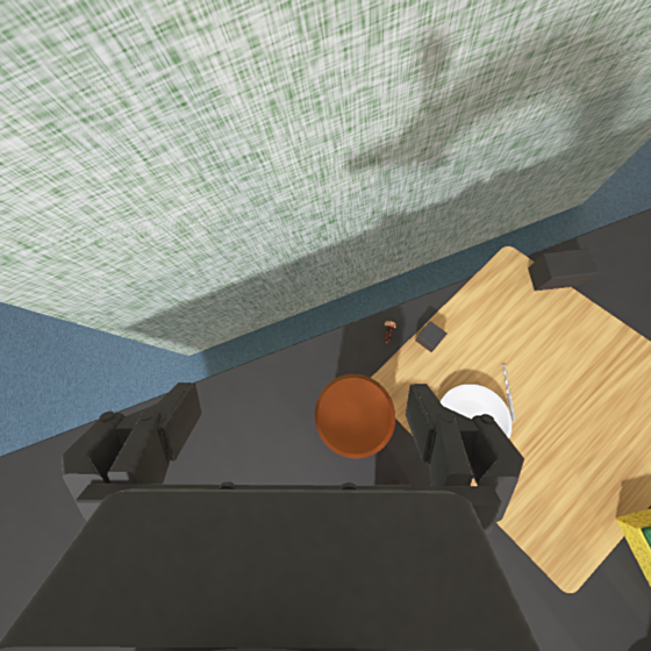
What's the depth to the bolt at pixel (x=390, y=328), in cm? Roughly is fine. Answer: Approximately 38cm
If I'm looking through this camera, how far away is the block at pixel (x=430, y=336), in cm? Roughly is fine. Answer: Approximately 35cm
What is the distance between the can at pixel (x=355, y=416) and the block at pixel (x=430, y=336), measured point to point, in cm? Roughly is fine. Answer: Approximately 15cm
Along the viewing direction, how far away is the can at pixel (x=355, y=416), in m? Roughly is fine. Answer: Approximately 0.26m
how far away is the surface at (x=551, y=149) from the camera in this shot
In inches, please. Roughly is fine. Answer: Approximately 30in
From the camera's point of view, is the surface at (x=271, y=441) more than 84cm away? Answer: No
